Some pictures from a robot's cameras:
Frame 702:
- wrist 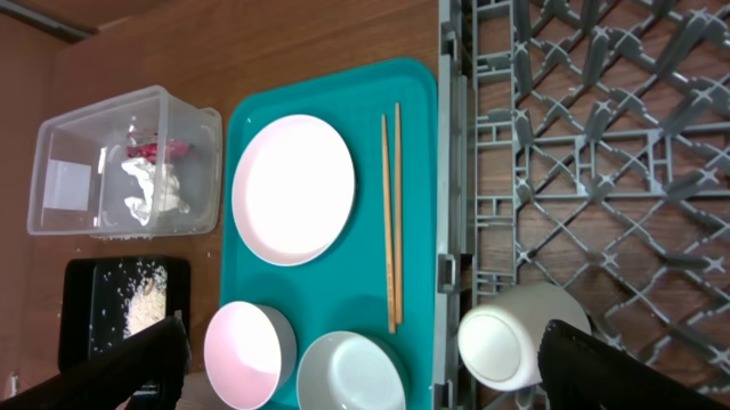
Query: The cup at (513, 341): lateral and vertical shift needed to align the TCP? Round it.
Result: 10 cm to the right; 11 cm down.
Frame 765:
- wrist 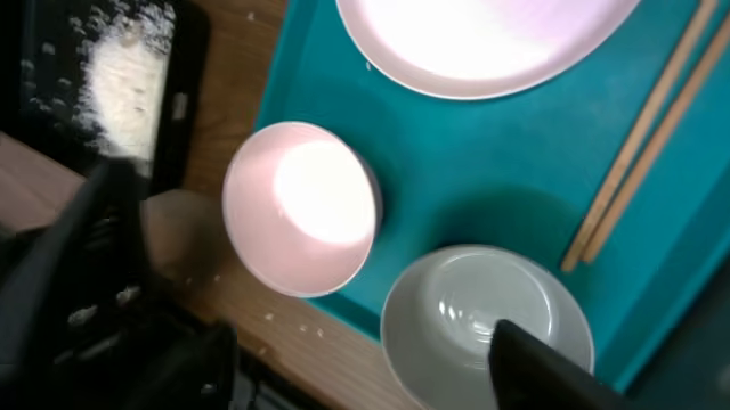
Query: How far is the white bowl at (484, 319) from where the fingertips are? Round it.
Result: Approximately 19 cm.
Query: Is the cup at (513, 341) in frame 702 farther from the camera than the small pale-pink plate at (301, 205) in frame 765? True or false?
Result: False.
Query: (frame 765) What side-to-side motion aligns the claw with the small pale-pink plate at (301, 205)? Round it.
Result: 5 cm to the left.
